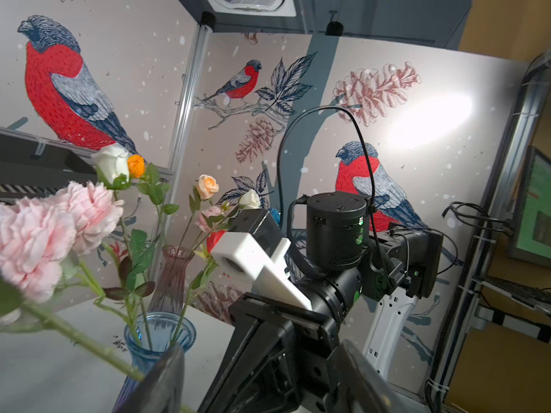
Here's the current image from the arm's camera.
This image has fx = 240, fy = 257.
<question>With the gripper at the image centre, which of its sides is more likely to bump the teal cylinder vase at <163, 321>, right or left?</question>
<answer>left</answer>
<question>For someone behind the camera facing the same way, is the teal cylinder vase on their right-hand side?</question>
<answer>no</answer>
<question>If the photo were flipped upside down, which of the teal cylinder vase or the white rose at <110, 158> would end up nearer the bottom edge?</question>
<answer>the white rose</answer>
